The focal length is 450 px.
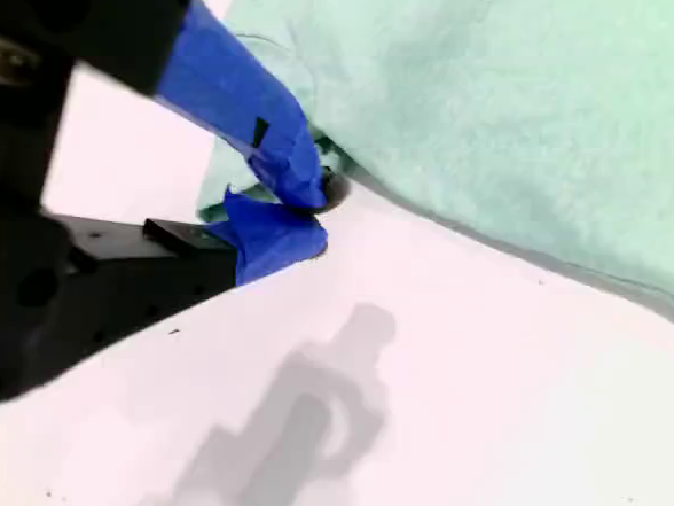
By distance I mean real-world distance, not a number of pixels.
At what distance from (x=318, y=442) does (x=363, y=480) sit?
0.02m

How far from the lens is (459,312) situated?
0.16 m

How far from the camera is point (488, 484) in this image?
135 millimetres

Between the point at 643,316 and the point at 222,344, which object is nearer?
the point at 643,316

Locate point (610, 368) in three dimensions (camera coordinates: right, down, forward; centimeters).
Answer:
(8.3, 3.5, 13.4)

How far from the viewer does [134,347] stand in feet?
0.66

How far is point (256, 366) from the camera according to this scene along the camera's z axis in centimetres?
17.8

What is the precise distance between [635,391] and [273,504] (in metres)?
0.12

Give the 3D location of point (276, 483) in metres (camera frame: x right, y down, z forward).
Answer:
(-0.021, 0.082, 0.158)

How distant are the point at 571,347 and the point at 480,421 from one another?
3.7 centimetres

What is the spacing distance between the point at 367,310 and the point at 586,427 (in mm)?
79

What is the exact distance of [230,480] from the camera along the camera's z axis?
165 millimetres

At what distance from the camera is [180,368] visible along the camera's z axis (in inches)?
7.45

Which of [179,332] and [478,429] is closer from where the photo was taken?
[478,429]

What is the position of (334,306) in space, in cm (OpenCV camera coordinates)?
(-0.1, 2.1, 17.4)

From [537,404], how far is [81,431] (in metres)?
0.19

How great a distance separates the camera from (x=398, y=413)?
0.15 meters

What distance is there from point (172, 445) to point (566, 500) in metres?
0.14

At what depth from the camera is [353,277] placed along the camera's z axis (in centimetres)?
17.6

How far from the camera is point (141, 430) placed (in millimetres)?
185
